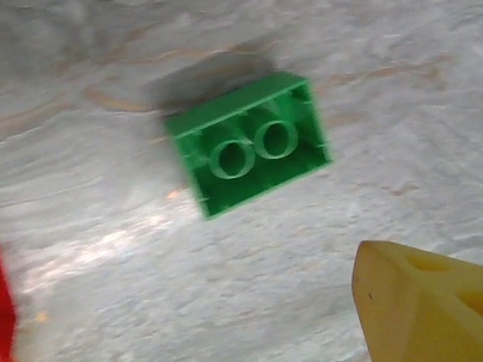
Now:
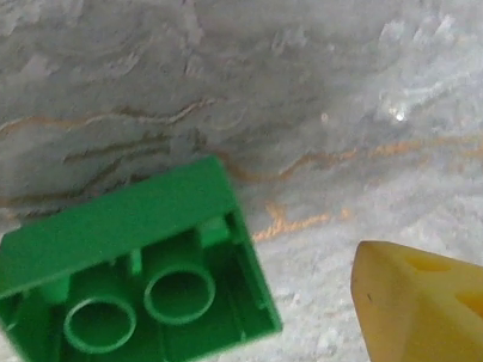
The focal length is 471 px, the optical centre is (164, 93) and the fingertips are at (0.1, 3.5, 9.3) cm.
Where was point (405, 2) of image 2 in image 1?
out of view
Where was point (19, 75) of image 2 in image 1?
[173, 25]
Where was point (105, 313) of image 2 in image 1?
[232, 153]
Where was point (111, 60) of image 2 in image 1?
[224, 16]
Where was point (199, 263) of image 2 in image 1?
[287, 119]
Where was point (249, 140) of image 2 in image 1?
[299, 66]
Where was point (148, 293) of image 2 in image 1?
[260, 137]
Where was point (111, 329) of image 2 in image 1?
[236, 163]
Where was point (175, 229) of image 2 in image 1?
[279, 93]
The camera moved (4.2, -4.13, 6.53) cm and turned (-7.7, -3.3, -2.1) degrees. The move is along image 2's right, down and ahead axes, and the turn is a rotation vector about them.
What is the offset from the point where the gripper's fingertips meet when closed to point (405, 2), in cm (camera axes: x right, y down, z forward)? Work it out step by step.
Match in image 1: out of view, so can't triangulate
Estimated depth ≈ 9.6 cm
Right of the camera = (x - centre x) × depth / focal length = (405 - 164) × 9.6 / 471 = 4.9 cm
Down from the camera = (y - centre y) × depth / focal length = (2 - 93) × 9.6 / 471 = -1.9 cm
From the fingertips = (right, down, depth) - fingertips = (4.9, -1.9, 9.6) - (0.1, 3.5, 9.3) = (4.8, -5.4, 0.3) cm
Between the fingers? no
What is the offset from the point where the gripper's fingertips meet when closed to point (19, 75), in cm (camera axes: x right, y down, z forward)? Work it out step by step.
Match in image 1: (173, 25)
Lens distortion: small
With the camera's turn undone = (173, 25) rotated by (7.7, 3.3, 2.1) degrees = (205, -41)
Parallax in x = 205 - 19 = 186 px
Pixels from centre = 205 - 164 = 41 px
Depth = (focal length × move right - pixels from centre × move ahead) / parallax = (471 × 4.2 - 41 × 6.53) / 186 = (1978.2 - 267.73) / 186 = 1710.47 / 186 = 9.2 cm
Right of the camera = (x - centre x) × depth / focal length = (19 - 164) × 9.2 / 471 = -2.8 cm
Down from the camera = (y - centre y) × depth / focal length = (75 - 93) × 9.2 / 471 = -0.4 cm
From the fingertips = (right, down, depth) - fingertips = (-2.8, -0.4, 9.2) - (0.1, 3.5, 9.3) = (-2.9, -3.9, -0.1) cm
Between the fingers? no
